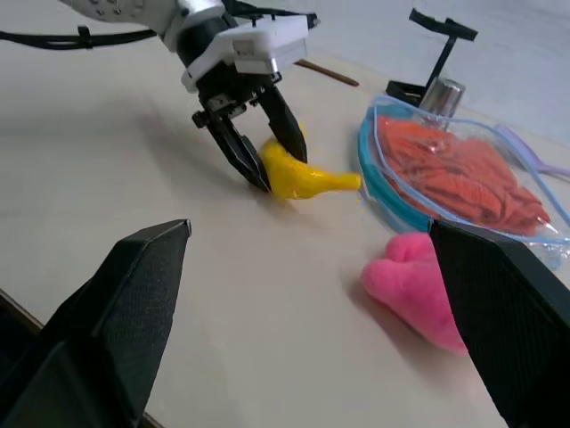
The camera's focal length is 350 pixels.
Operator: is the camera less than 500 mm away from point (251, 46)
(yes/no)
Robot: Yes.
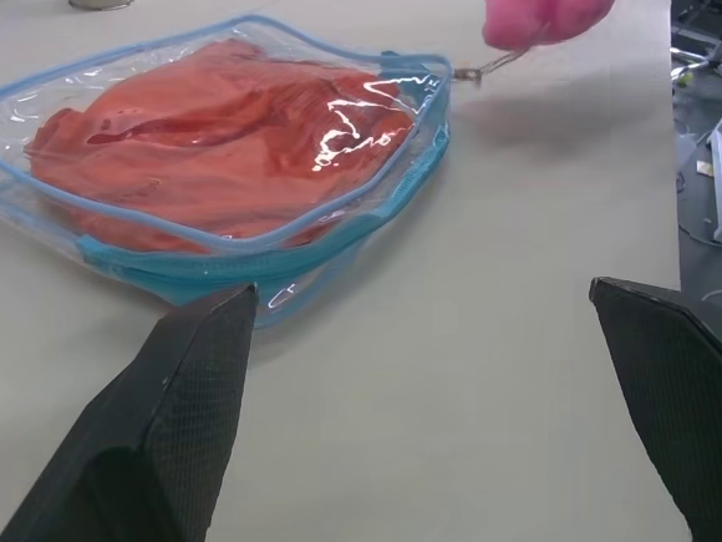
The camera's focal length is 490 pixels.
Operator: is the camera less than 200 mm away from point (169, 136)
(yes/no)
Robot: No.
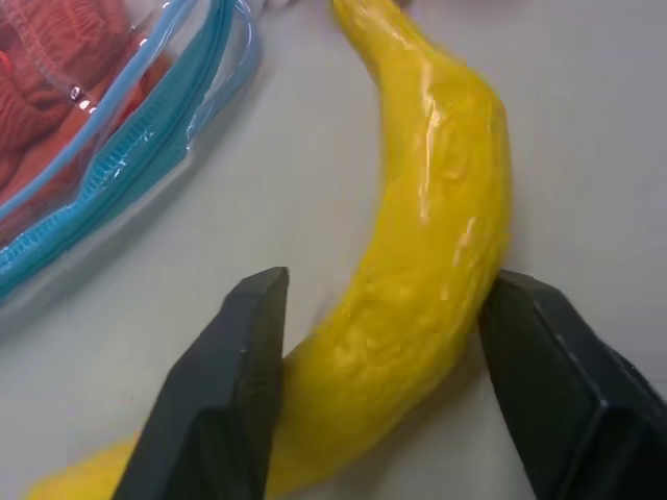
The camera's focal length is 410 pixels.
Operator: is the camera less than 200 mm away from point (349, 383)
(yes/no)
Robot: Yes.
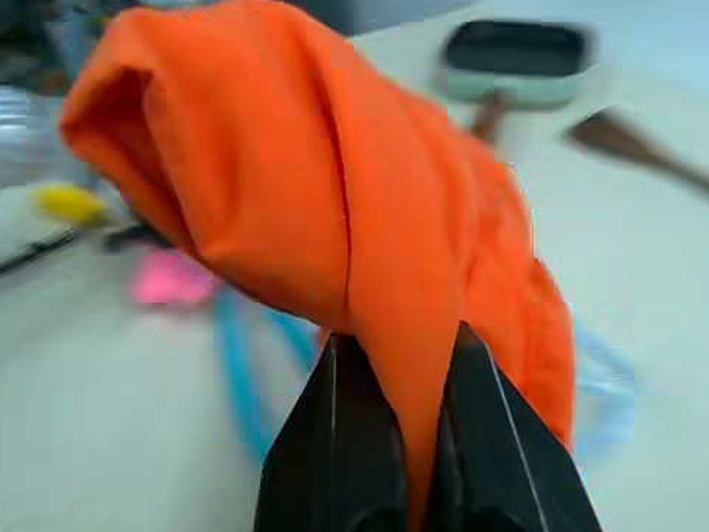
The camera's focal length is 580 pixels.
Operator: is the camera less than 59 mm away from point (461, 209)
(yes/no)
Robot: No.
